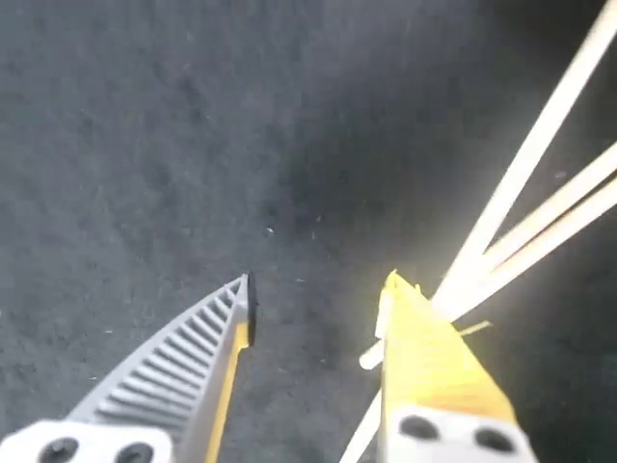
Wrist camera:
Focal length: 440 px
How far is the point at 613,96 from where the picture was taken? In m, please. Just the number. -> 0.129
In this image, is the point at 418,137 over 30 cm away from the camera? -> No.
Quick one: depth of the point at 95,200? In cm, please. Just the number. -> 14.7
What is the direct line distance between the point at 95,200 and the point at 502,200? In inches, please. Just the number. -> 5.2
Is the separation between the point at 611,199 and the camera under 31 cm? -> Yes.
